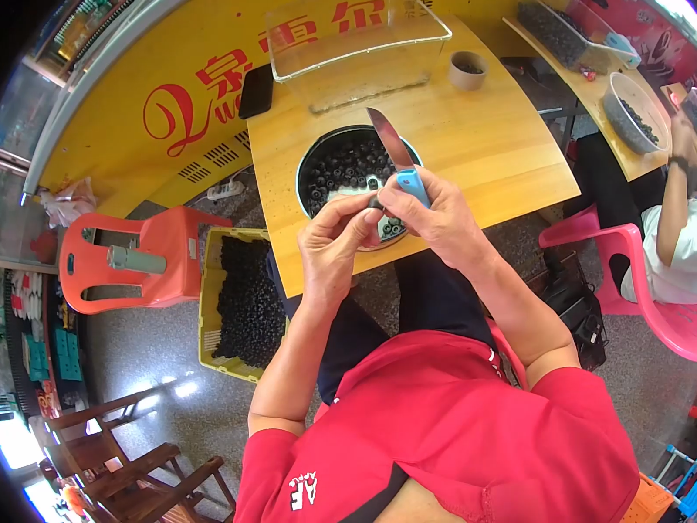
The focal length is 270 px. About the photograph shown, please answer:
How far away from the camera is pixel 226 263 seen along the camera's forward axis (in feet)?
2.971

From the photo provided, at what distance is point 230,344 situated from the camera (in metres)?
0.873

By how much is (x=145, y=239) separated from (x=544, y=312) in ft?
3.845

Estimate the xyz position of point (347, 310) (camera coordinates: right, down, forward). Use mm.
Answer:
(-2, 94, 515)

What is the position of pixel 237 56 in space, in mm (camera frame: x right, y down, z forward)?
(-290, -508, 479)

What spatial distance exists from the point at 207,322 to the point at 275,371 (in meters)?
0.664

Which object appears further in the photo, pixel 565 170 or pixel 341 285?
pixel 565 170

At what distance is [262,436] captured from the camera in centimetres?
28.5

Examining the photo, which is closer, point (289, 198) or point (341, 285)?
point (341, 285)

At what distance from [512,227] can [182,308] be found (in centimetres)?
147.5

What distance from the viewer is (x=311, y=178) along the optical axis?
433mm

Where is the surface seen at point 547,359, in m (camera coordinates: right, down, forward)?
(0.249, 0.124, 0.252)

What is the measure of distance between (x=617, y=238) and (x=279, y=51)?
0.955 m

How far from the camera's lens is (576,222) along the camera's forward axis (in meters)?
0.615

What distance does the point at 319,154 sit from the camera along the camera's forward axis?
439 millimetres

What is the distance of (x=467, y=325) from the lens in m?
0.491

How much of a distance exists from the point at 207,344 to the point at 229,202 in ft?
1.996

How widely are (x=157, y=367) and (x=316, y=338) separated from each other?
133.2cm

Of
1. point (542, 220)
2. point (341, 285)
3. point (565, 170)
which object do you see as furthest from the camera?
point (542, 220)

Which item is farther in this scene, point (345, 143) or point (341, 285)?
point (345, 143)

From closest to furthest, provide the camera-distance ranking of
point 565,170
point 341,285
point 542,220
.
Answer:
point 341,285
point 565,170
point 542,220

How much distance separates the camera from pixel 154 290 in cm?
76.9

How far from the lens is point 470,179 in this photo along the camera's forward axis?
1.371 ft
